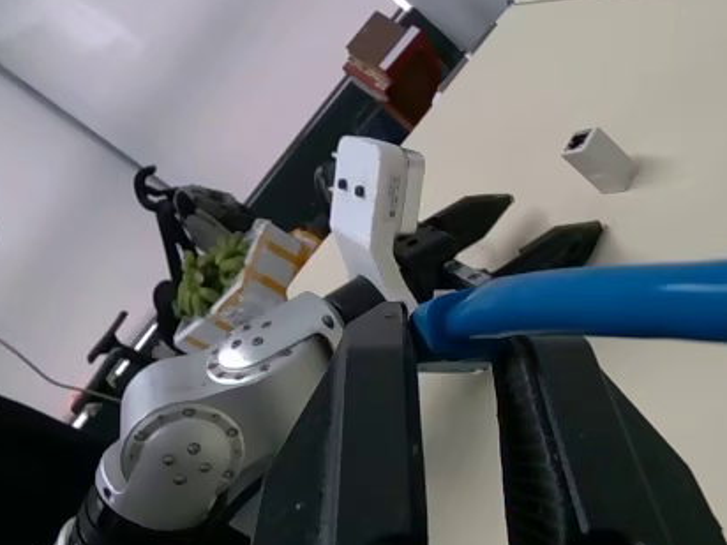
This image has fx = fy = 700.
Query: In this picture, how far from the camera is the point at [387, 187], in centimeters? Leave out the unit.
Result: 31.9
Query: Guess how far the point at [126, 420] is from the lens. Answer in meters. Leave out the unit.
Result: 0.325
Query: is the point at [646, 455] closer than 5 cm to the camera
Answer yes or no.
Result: no
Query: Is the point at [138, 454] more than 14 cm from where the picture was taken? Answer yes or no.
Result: yes
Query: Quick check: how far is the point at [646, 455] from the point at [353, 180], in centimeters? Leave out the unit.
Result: 26.5
